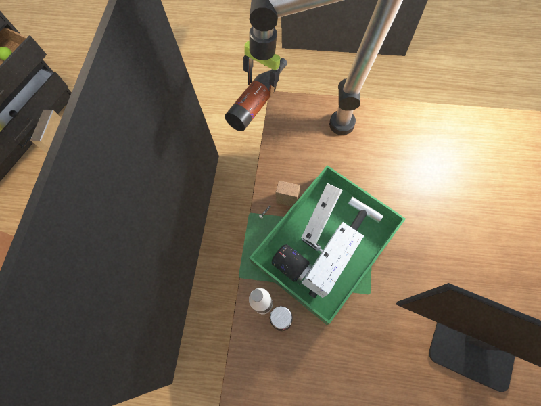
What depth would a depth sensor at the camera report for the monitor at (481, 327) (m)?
about 0.777m
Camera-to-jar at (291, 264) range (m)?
about 1.058m
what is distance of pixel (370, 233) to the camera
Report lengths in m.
about 1.161m
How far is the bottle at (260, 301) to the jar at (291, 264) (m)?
about 0.190m
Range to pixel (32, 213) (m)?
about 0.657m
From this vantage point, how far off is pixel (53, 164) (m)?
about 0.694m
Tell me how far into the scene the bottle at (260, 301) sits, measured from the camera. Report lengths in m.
about 0.904m
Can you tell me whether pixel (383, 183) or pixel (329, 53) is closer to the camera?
pixel (383, 183)
